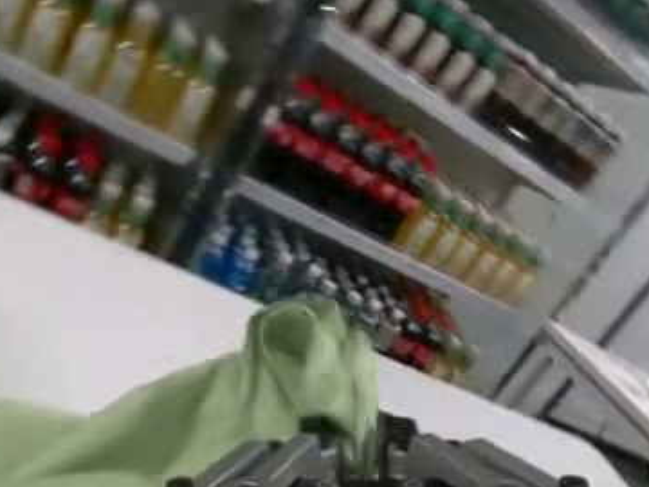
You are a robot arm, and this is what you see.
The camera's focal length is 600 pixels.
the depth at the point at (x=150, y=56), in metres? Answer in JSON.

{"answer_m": 1.173}

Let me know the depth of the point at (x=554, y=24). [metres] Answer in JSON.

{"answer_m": 1.500}

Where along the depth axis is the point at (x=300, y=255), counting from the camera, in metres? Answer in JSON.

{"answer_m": 1.470}

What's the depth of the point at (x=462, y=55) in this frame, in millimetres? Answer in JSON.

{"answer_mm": 1342}

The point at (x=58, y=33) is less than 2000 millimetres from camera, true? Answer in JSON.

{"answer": true}

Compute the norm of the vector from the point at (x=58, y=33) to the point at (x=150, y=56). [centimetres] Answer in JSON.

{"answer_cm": 16.6}

